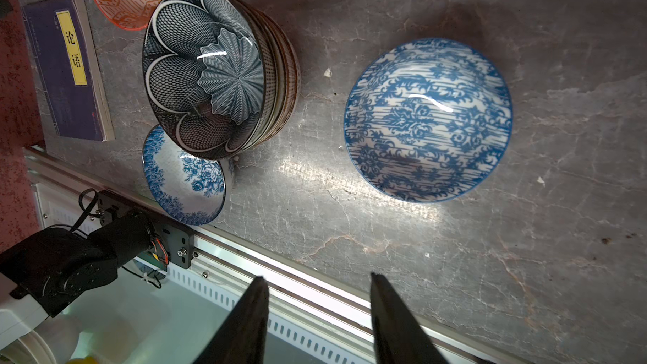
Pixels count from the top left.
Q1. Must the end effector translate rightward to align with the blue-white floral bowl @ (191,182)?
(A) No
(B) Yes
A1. (A) No

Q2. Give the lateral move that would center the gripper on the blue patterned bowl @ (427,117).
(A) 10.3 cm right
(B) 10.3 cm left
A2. (A) 10.3 cm right

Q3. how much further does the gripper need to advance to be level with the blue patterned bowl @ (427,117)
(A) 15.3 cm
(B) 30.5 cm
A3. (A) 15.3 cm

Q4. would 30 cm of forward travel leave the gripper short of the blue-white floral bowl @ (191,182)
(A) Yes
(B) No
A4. (B) No

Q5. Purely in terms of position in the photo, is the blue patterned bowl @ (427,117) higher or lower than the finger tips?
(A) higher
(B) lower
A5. (A) higher

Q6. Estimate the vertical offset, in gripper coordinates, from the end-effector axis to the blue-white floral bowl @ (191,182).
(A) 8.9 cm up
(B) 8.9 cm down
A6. (B) 8.9 cm down

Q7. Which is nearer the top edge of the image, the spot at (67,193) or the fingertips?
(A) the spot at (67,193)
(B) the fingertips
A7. (A) the spot at (67,193)

